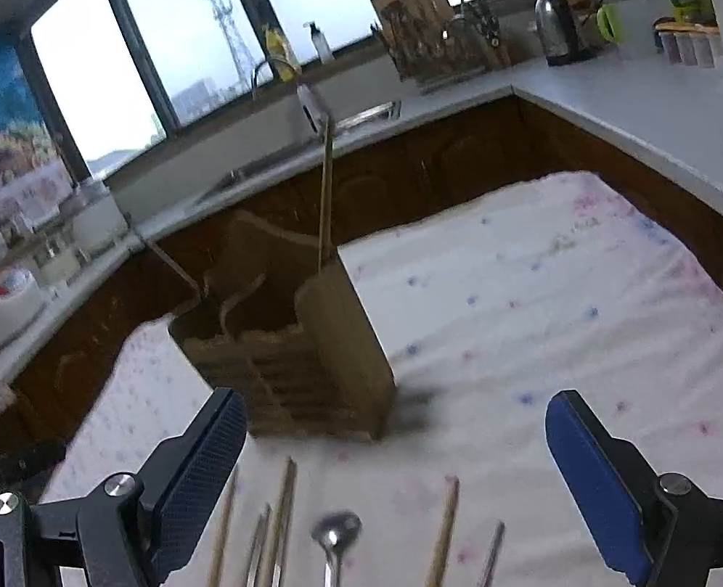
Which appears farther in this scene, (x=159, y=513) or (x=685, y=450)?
(x=685, y=450)

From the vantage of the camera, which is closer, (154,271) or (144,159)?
(154,271)

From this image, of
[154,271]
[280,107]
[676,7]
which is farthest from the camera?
[280,107]

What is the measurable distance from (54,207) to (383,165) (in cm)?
165.2

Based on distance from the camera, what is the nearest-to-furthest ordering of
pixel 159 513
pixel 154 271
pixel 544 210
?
pixel 159 513
pixel 544 210
pixel 154 271

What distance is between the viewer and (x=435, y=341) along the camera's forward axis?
1.269 feet

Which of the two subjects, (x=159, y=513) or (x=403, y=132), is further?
(x=403, y=132)

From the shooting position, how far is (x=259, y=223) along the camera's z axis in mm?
322

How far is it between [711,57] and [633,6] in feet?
1.071

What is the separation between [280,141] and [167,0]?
0.885 meters

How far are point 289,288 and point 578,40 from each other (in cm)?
113.5

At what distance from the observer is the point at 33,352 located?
0.938 meters

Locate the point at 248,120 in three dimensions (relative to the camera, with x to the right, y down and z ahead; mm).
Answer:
(-466, -694, 1674)

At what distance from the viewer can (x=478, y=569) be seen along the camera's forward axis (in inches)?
7.96

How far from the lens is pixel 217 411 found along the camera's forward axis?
0.103m

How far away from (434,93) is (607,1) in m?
0.709

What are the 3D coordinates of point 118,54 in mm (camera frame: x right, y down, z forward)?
(-1166, -1095, 1648)

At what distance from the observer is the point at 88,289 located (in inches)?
46.96

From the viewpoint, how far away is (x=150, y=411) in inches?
19.20

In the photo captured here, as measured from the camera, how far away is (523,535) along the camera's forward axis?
20.8cm

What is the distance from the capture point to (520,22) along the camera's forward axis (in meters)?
1.325

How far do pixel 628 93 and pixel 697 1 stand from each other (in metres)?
0.439

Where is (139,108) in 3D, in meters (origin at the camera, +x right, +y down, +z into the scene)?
(-1.059, -0.850, 1.780)
